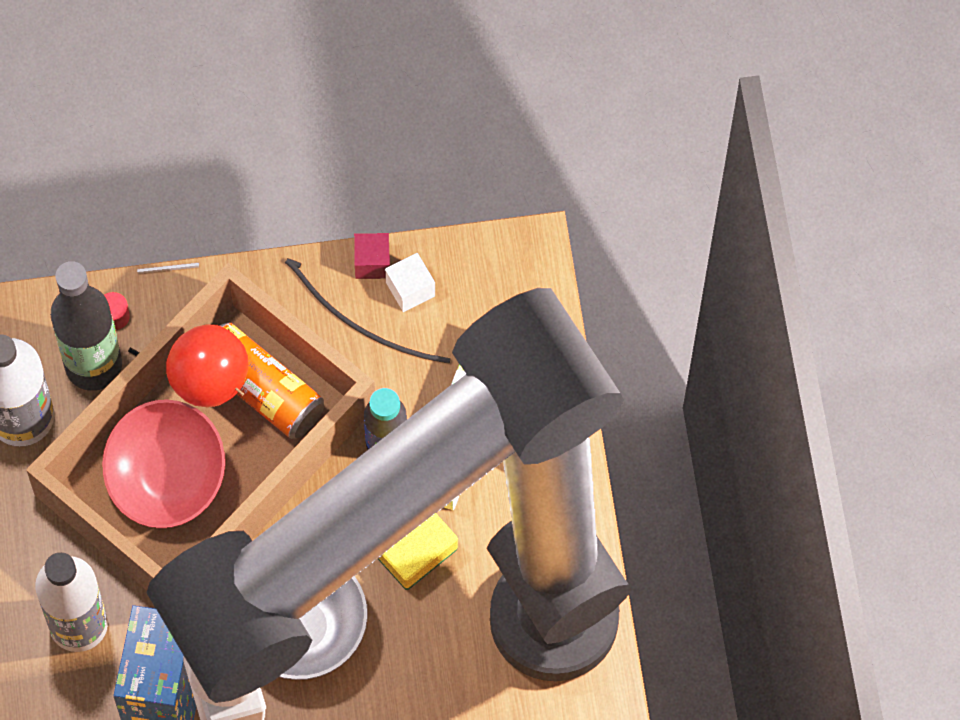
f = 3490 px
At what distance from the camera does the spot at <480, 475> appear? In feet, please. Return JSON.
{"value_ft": 9}
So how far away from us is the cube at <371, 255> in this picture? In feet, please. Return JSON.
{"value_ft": 12}
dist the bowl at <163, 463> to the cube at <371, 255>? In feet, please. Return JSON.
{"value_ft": 1}
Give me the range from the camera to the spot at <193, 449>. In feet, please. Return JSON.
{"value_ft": 12}
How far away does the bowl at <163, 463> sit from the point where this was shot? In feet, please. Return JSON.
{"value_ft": 12}
